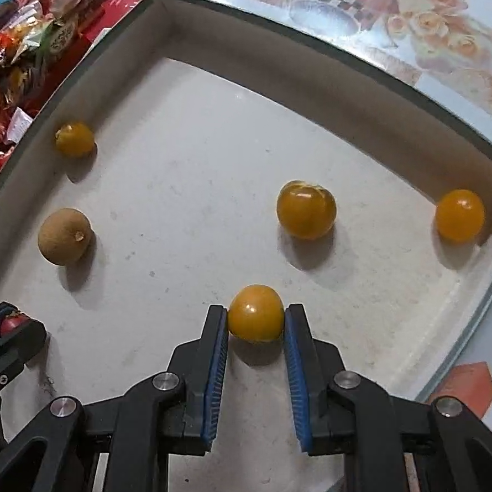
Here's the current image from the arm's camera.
To get to the yellow cherry tomato at x=257, y=308, must the red tomato at x=14, y=318 move right or left in the picture?
(A) right
(B) left
-> A
From what you can see, is the yellow cherry tomato at x=257, y=308 narrow enough to fit between fingers opened to 0.8 cm?
(A) Yes
(B) No
-> B
